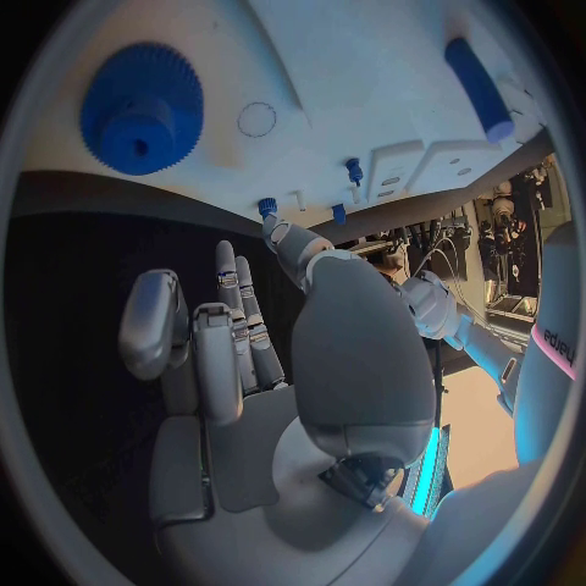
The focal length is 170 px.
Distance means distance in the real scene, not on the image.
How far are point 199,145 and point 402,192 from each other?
0.903ft

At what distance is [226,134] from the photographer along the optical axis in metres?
0.083

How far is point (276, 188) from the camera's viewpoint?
0.168 m

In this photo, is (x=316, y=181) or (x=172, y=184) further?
(x=316, y=181)

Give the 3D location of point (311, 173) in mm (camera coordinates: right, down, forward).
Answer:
(24, -99, 153)

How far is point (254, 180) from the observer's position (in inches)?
5.59

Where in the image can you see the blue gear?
(141, 109)

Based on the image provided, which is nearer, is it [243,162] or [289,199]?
[243,162]

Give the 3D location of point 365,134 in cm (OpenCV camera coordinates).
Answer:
(6.2, -10.3, 10.2)

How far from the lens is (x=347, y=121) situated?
0.088 m

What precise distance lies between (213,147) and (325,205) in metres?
0.189

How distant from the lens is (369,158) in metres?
0.134

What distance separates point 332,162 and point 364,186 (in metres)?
0.080

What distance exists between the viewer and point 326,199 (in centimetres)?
21.9

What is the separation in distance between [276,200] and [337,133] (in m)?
0.108

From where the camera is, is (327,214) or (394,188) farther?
(327,214)

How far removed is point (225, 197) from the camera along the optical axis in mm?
156

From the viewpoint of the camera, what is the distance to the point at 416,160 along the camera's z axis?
12.4 centimetres
